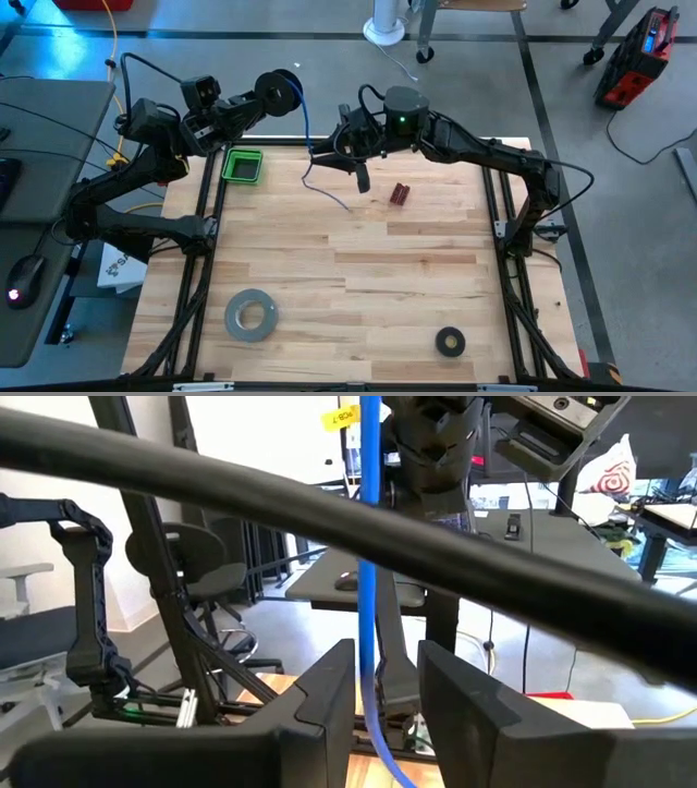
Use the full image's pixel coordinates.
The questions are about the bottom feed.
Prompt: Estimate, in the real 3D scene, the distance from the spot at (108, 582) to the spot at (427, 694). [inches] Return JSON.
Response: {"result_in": 118.3}

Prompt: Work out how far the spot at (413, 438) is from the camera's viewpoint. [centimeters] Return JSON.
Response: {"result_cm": 23.1}

